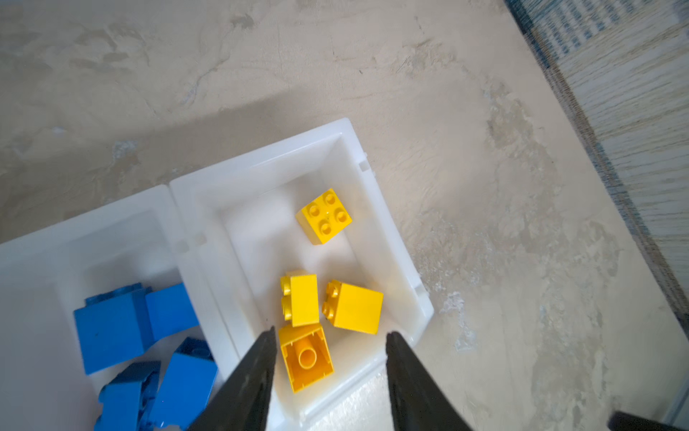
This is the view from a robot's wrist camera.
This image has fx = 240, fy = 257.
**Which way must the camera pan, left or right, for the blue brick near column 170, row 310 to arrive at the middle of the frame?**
left

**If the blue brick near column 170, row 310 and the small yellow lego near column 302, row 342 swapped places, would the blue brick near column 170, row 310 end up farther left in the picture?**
no

